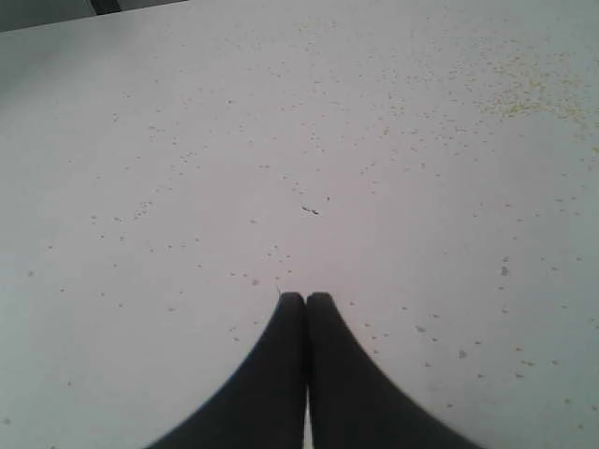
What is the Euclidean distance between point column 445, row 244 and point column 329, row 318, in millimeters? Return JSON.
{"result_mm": 201}
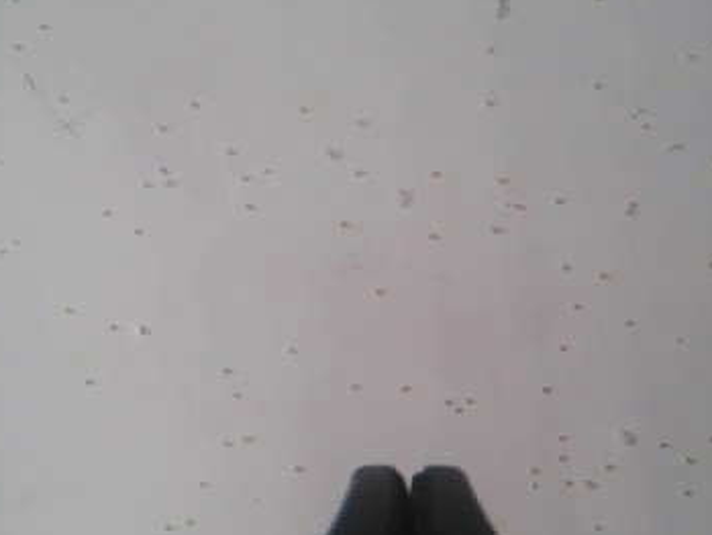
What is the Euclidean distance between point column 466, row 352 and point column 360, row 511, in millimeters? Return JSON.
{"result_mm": 183}
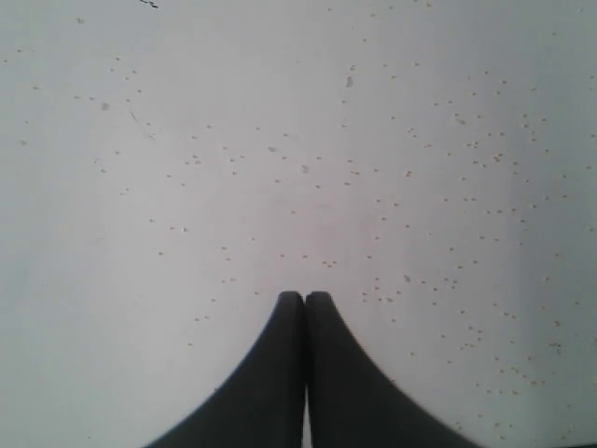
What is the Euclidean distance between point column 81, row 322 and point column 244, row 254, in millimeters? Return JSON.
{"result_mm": 109}
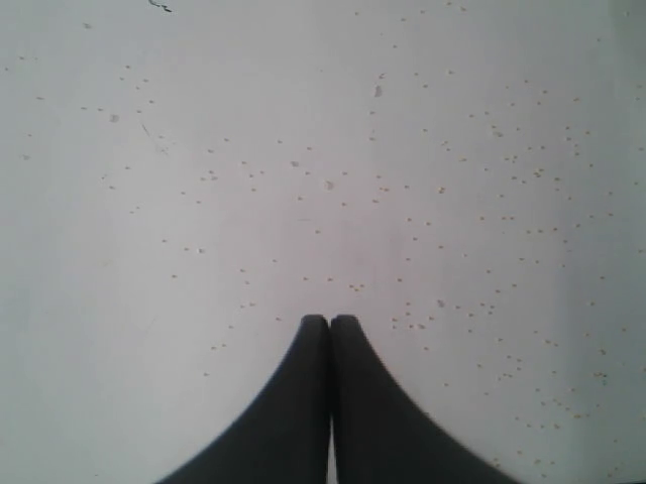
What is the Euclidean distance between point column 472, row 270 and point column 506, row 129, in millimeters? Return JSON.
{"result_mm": 82}
